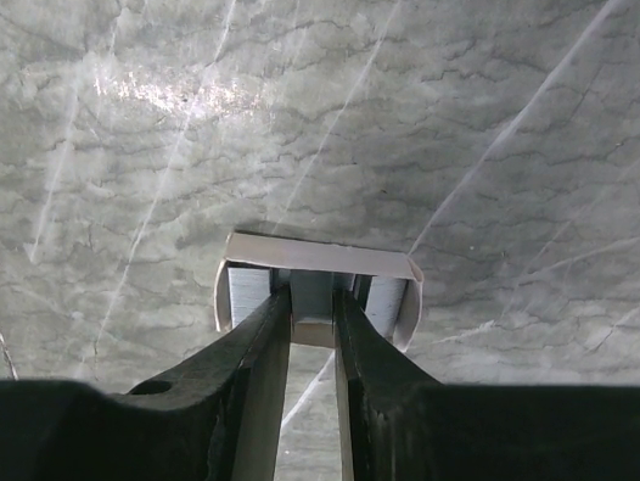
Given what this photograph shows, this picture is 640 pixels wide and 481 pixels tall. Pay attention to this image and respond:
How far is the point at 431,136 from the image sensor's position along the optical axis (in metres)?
0.126

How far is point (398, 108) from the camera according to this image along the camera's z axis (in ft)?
0.402

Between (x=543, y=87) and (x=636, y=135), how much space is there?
2.9cm

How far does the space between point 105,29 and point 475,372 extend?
15.7 cm

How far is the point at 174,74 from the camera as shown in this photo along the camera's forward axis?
0.122m

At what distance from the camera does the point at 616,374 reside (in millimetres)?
167

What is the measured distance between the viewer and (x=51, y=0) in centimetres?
11.5

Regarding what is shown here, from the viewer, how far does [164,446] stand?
4.9 centimetres

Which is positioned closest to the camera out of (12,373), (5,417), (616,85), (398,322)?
(5,417)

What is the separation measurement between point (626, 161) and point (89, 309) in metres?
0.175

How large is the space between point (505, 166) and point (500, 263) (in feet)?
0.106

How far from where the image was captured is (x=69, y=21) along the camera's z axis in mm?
117

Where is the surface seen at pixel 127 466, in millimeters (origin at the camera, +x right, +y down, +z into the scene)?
(-18, 22, 46)

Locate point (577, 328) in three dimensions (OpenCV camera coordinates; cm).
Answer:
(8.6, 2.9, 15.7)

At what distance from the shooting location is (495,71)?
0.115 meters

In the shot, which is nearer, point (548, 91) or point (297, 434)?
point (548, 91)

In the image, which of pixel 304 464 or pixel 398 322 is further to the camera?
pixel 304 464

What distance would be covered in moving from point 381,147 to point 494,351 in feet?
0.282

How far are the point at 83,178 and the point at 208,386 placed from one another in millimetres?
94

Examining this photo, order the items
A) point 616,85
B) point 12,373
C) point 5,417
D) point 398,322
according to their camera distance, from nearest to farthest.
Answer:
point 5,417, point 616,85, point 398,322, point 12,373

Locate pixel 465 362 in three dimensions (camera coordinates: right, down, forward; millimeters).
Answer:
(52, 43, 170)

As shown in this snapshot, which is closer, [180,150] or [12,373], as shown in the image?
[180,150]

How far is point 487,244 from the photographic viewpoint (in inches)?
5.60
